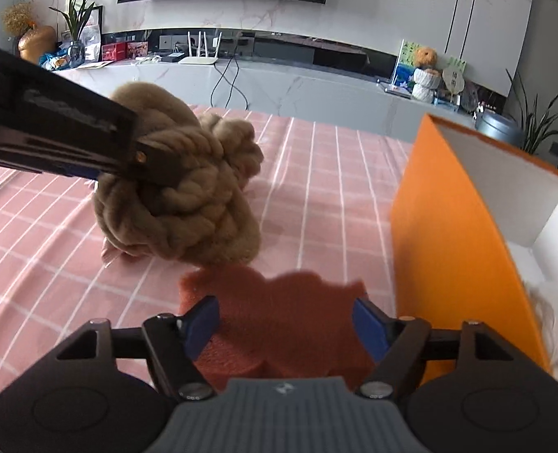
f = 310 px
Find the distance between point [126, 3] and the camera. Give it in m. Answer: 1.364
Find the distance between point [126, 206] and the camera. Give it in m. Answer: 0.145
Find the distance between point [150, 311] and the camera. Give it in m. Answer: 0.192
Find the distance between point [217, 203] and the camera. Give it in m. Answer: 0.187
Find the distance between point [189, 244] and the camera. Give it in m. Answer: 0.179
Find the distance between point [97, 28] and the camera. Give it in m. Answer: 1.436
